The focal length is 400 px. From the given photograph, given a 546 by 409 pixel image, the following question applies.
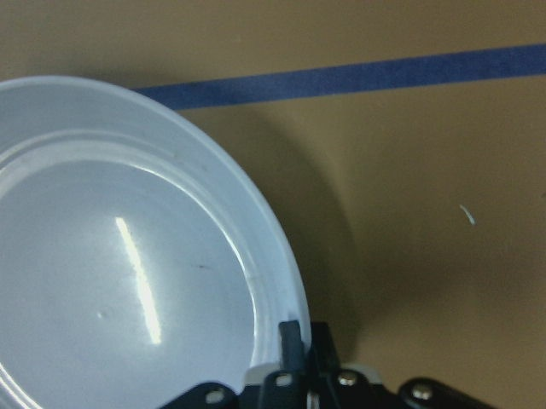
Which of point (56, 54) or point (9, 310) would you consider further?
point (9, 310)

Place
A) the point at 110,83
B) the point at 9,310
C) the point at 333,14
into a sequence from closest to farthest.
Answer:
the point at 333,14 < the point at 110,83 < the point at 9,310

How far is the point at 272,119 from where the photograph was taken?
0.489 feet

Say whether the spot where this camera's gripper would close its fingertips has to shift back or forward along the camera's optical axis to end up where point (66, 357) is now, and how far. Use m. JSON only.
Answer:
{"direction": "forward", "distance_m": 0.026}

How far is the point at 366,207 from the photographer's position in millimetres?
148

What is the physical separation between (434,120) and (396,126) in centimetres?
1.3

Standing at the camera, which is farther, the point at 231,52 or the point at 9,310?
the point at 9,310

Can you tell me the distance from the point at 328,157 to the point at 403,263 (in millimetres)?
49

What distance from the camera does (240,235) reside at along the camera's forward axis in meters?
0.158

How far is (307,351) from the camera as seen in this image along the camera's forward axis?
13.7 cm

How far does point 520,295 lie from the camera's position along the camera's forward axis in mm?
144

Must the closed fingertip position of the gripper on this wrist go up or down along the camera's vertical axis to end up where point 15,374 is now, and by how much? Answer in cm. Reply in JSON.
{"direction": "down", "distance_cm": 2.5}

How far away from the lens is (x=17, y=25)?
16.3cm

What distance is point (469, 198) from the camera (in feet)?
0.464

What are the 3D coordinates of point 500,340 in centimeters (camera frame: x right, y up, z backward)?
(8.5, -5.1, -14.9)

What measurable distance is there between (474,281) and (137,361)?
0.479 ft

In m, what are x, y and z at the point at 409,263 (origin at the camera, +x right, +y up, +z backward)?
(0.051, -0.022, -0.149)

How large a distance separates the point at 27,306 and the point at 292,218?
13.1 centimetres

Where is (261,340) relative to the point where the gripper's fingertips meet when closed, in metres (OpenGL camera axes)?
(-0.017, 0.001, -0.004)

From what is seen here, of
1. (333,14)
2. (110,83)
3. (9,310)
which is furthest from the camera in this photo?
(9,310)

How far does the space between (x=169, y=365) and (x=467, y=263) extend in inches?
5.20

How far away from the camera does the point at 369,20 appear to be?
0.448 feet

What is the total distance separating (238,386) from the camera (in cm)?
17.0

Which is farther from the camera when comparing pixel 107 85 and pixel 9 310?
pixel 9 310

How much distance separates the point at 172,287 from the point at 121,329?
3.4cm

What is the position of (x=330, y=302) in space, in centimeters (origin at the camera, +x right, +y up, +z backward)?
(2.2, -3.9, -15.8)

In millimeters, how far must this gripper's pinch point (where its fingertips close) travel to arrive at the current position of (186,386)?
59
